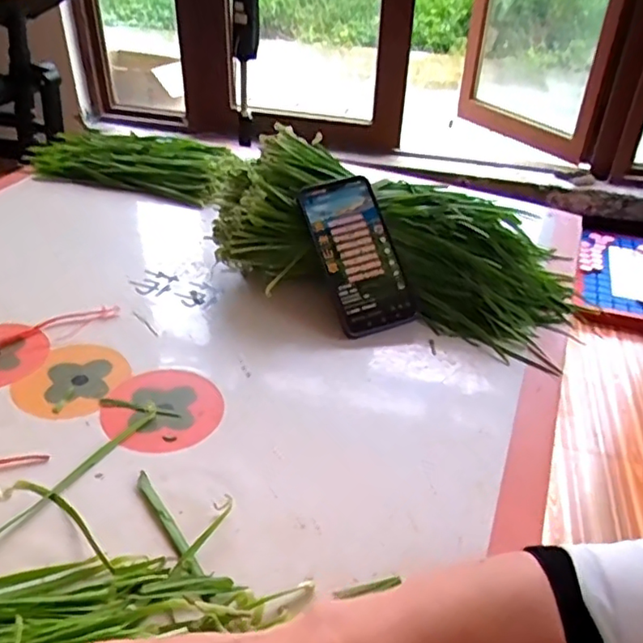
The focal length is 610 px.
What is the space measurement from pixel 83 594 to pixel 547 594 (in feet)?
0.863

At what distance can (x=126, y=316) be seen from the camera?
60.1cm

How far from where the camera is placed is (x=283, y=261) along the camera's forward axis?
2.036ft

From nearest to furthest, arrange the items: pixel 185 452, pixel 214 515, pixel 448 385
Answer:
pixel 214 515 → pixel 185 452 → pixel 448 385

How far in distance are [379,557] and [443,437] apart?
12.2 centimetres

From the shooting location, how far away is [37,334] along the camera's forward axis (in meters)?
0.575

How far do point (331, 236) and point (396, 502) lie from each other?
0.275 metres

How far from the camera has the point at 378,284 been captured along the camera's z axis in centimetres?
59.0

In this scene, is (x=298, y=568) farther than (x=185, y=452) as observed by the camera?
No

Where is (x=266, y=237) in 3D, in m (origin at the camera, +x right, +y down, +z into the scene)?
(-0.056, -0.085, 0.618)

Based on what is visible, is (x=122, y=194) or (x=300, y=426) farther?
(x=122, y=194)

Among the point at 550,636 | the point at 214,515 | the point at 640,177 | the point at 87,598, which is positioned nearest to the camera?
the point at 550,636

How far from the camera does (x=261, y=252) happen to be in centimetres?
62.1

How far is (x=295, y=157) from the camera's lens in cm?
64.4

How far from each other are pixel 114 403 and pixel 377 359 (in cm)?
22.9

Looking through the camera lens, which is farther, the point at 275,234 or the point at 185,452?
the point at 275,234

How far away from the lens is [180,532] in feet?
1.340

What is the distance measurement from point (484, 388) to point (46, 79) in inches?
74.79

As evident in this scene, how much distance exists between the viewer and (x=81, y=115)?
2536 millimetres

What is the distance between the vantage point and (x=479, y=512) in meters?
0.431

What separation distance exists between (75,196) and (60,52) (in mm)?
1863

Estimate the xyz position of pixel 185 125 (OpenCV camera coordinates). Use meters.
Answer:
(-0.600, -0.864, 2.673)

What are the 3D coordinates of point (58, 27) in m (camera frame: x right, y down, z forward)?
(-0.978, -1.093, 2.262)
